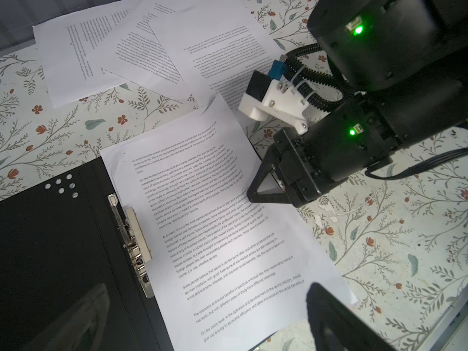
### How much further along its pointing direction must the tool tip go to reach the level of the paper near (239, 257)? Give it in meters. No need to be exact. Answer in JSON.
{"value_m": 0.13}

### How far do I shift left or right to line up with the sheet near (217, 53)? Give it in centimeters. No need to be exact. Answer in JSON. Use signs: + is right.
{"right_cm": 3}

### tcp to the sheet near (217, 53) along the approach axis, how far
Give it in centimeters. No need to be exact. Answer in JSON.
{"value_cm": 40}

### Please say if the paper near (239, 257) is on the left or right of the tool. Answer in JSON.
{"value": "right"}

